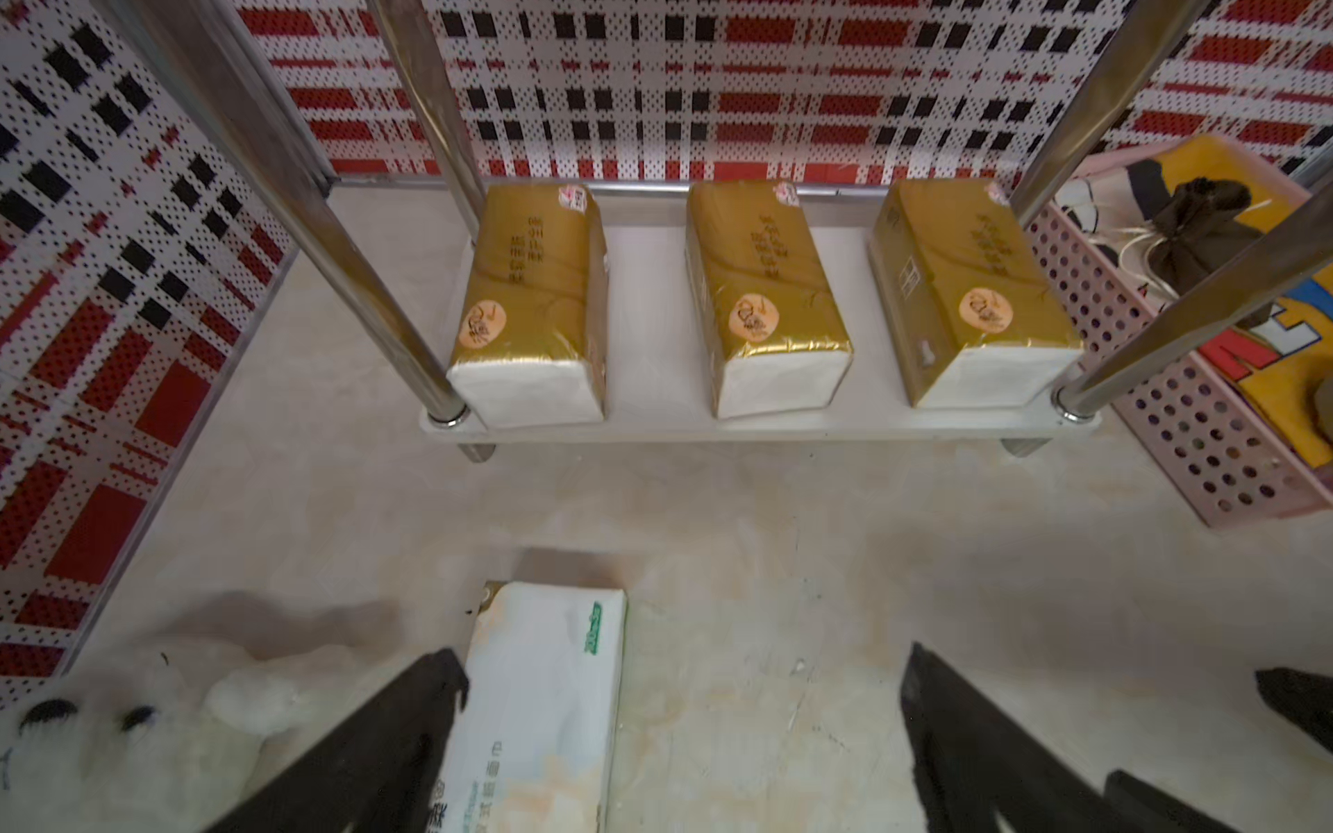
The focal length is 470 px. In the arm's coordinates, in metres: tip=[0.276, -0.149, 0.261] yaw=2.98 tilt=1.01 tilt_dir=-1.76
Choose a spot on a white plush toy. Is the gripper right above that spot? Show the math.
White plush toy: pixel (132, 744)
Going straight down, the gripper lands at: (656, 701)
Offset right in the picture ≈ -0.262 m
Offset up in the picture ≈ -0.019 m
Picture right, in the arm's axes = (cos(yaw), sin(yaw)) = (cos(2.98), sin(2.98)) = (-0.987, 0.161)
Picture up, in the arm's axes = (-sin(yaw), cos(yaw)) = (-0.161, -0.987)
Move = offset right * picture right + offset up * picture up = -0.262 * (-0.987, 0.161) + (-0.019) * (-0.161, -0.987) = (0.262, -0.023) m
Goal = tip + move = (0.276, -0.149) + (0.262, -0.023) = (0.538, -0.172) m
Distance to move = sqrt(0.262^2 + (-0.023)^2) = 0.263 m
Lined up (within 0.02 m)? 0.263 >= 0.02, so no
